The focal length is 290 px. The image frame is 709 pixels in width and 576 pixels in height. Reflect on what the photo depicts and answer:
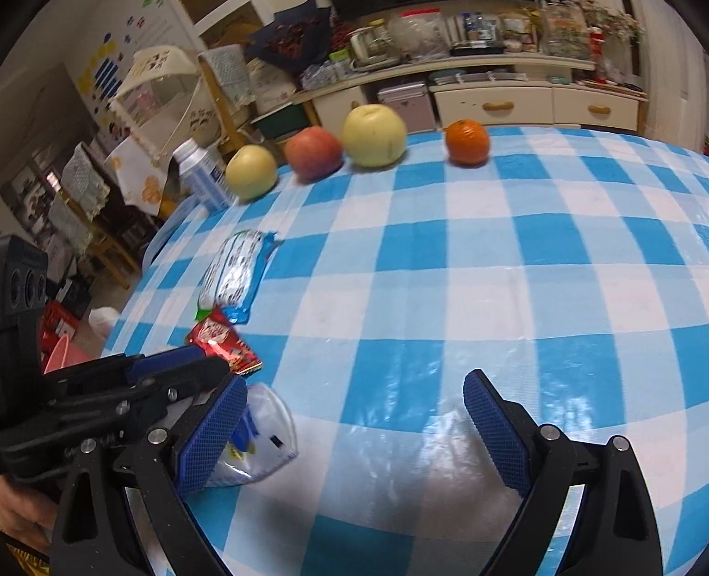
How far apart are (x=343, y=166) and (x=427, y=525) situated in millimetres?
390

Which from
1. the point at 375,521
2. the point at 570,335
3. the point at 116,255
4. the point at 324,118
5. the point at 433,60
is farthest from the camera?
the point at 116,255

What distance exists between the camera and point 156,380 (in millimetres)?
110

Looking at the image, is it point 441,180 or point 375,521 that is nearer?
point 375,521

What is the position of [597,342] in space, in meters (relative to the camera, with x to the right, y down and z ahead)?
(0.145, 0.031, 0.121)

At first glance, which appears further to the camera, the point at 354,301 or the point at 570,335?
the point at 354,301

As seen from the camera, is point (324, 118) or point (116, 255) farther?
point (116, 255)

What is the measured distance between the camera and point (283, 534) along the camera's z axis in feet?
0.375

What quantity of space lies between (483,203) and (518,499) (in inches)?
8.86

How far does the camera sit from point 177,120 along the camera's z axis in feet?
3.525

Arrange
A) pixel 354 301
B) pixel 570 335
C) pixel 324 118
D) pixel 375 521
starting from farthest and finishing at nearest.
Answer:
pixel 324 118
pixel 354 301
pixel 570 335
pixel 375 521

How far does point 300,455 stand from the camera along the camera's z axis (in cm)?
14.6

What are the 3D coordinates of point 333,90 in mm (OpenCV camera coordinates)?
(-97, -894, 1062)

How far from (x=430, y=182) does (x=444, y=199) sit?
0.038 m

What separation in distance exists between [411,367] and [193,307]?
245 mm

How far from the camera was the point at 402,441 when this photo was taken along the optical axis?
5.31 inches

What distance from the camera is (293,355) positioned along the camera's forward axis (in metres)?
0.195

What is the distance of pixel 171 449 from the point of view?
6.2 cm

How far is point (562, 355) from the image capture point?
12.8 cm

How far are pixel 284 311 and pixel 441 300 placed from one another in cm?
12.3

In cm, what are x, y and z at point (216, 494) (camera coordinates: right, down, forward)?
(-9.6, 14.1, 14.0)

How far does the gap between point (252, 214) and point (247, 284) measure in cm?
16.4

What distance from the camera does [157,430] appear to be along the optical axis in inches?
2.60
